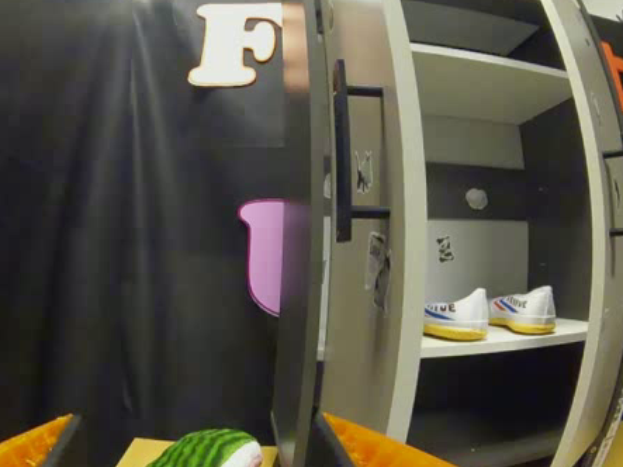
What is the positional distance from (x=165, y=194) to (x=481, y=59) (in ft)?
2.288

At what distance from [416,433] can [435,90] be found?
2.016 ft

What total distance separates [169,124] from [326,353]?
2.324 feet

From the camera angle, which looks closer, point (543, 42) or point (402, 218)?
point (402, 218)

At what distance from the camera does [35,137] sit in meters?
0.568

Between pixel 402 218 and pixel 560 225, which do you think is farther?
pixel 560 225

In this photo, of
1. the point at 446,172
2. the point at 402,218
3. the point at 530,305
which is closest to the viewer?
the point at 402,218

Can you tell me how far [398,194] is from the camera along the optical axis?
0.880 feet

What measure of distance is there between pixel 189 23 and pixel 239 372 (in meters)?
0.942

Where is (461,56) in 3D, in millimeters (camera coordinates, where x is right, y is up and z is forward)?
(235, 282, 589)

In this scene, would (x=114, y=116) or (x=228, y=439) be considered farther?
(x=114, y=116)

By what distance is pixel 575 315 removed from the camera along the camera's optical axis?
65.5cm

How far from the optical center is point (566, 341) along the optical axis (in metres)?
0.531

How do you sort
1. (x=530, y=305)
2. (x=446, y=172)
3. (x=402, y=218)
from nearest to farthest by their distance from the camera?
(x=402, y=218)
(x=530, y=305)
(x=446, y=172)

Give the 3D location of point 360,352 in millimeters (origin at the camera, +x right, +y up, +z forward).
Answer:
(41, -103, 338)

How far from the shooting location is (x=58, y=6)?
0.592 meters

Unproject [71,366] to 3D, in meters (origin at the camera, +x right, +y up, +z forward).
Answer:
(-0.435, -0.293, 0.722)

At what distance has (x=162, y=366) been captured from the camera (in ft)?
3.018

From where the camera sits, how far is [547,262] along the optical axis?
75.7cm

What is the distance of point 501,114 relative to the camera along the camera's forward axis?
31.20 inches

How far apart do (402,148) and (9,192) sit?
517 mm

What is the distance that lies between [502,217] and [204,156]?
24.88 inches

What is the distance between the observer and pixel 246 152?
3.083 feet
